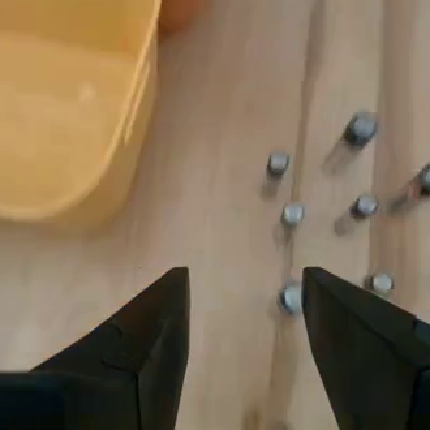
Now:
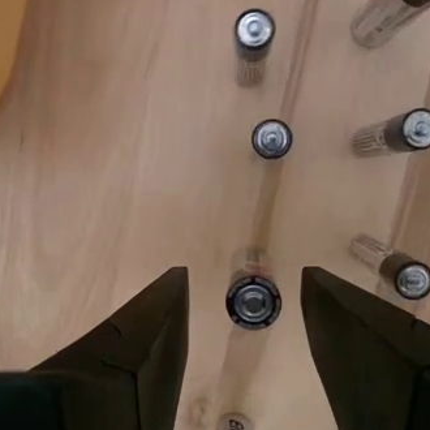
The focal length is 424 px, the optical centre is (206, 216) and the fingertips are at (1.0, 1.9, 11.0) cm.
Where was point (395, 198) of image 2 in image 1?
[366, 257]
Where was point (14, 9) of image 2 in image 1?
[130, 163]
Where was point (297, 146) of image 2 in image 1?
[303, 227]
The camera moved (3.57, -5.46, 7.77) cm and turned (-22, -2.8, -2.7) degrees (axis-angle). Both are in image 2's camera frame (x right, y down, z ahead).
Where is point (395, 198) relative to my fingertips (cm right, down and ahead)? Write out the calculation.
Match in image 1: (366, 257)
Lens distortion: small
Without the rotation = (366, 257) rotated by (22, 2.8, 2.7) degrees = (398, 98)
Parallax in y = 98 - 198 = -100 px
Pixels from centre = 98 - 216 = -118 px
Depth = (focal length × move down - pixels from centre × move ahead) / parallax = (424 × (-5.46) - (-118) × 7.77) / (-100) = (-2315.04 - (-916.86)) / (-100) = -1398.18 / (-100) = 14.0 cm
Right of the camera = (x - centre x) × depth / focal length = (395 - 206) × 14.0 / 424 = 6.2 cm
Down from the camera = (y - centre y) × depth / focal length = (198 - 216) × 14.0 / 424 = -0.6 cm
From the fingertips = (right, down, depth) - fingertips = (6.2, -0.6, 14.0) - (1.0, 1.9, 11.0) = (5.2, -2.5, 3.0) cm
Would closing now pinch that exact spot? no
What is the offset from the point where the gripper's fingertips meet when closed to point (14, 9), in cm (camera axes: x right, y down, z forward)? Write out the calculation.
Match in image 1: (130, 163)
Lens distortion: small
Without the rotation = (130, 163) rotated by (22, 2.8, 2.7) degrees = (150, -23)
Parallax in x = 150 - 14 = 136 px
Pixels from centre = 150 - 206 = -56 px
Depth = (focal length × move right - pixels from centre × move ahead) / parallax = (424 × 3.57 - (-56) × 7.77) / 136 = (1513.68 - (-435.12)) / 136 = 1948.8 / 136 = 14.3 cm
Right of the camera ≈ -6.6 cm
Down from the camera ≈ -7.1 cm
From the fingertips = (right, down, depth) - fingertips = (-6.6, -7.1, 14.3) - (1.0, 1.9, 11.0) = (-7.6, -9.0, 3.3) cm
Would closing now pinch that exact spot? no
